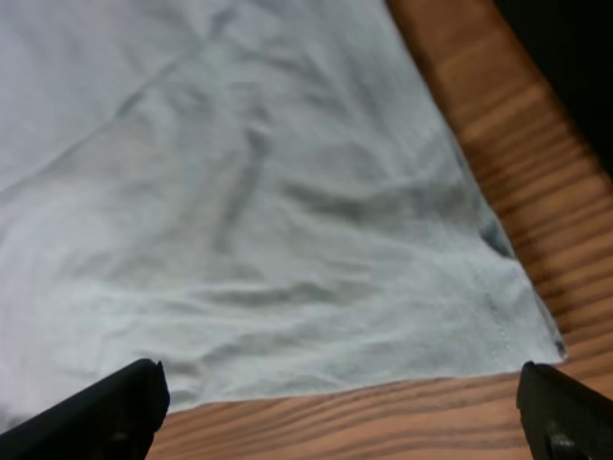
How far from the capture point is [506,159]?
0.393ft

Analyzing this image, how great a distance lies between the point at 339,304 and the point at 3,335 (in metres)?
0.28

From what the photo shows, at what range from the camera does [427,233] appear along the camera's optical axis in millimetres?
142

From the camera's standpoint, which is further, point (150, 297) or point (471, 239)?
point (150, 297)

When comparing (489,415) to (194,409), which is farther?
(194,409)

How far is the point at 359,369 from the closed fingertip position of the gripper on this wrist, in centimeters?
10.3

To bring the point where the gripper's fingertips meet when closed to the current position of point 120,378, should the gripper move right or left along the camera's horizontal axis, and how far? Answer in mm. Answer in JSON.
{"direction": "left", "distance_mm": 43}

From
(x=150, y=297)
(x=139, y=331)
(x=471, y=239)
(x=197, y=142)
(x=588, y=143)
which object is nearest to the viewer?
(x=588, y=143)

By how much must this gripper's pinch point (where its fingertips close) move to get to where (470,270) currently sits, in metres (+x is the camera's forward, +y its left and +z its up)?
(0.048, -0.050, 0.020)

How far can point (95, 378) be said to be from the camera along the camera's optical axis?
0.30 meters

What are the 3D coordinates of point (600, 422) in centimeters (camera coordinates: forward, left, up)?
(6.3, -4.8, -3.1)

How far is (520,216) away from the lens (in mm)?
126

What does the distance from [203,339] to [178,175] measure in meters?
0.10

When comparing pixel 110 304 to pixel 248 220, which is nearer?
pixel 248 220

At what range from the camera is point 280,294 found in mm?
187

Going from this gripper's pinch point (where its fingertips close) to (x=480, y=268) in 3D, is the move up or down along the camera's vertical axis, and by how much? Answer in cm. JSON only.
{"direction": "up", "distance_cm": 2.1}

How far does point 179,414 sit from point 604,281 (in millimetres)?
259

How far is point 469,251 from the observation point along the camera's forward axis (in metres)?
0.14

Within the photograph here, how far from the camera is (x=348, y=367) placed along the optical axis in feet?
0.64

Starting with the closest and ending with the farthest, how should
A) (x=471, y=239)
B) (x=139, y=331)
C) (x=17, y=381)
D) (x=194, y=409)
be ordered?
(x=471, y=239), (x=139, y=331), (x=194, y=409), (x=17, y=381)

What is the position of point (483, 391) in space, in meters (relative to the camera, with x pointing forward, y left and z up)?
(0.169, -0.075, -0.068)

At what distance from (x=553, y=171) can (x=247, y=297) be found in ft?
0.45

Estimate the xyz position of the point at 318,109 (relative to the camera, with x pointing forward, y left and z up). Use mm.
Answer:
(136, -4, 40)

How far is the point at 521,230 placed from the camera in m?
0.13

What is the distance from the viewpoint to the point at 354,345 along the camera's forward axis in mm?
185

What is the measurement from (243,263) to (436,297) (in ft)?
0.28

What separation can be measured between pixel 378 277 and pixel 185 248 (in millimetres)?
91
